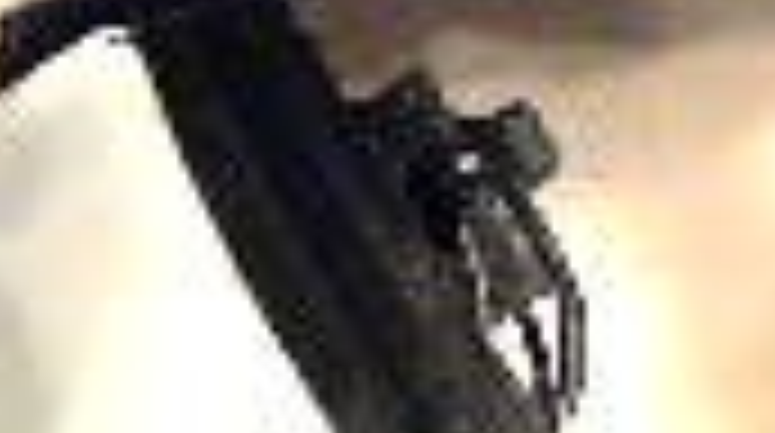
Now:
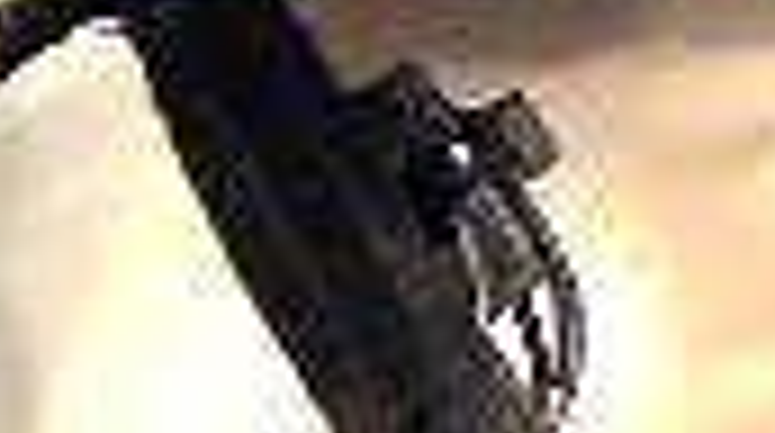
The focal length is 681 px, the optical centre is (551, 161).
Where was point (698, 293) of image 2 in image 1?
[722, 311]
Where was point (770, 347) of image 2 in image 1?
out of view
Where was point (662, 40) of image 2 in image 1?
[682, 31]
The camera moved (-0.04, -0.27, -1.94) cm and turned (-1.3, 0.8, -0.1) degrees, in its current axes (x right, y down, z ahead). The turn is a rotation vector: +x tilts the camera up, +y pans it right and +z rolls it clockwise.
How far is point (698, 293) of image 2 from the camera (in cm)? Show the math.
Same point in image 1: (722, 311)
Lens distortion: small
Without the rotation = (722, 311) rotated by (1.3, -0.8, 0.1) degrees = (711, 295)
Parallax in x = 711 - 698 = 13 px
Pixels from centre = 711 - 551 = 160 px
Depth = (focal length * move right - pixels from centre * move ahead) / parallax = (681 * (-0.04) - 160 * (-1.94)) / 13 = (-27.24 - (-310.4)) / 13 = 283.16 / 13 = 21.8 cm
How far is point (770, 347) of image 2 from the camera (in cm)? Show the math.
Same point in image 1: out of view, so can't triangulate
Depth ~ 22.9 cm
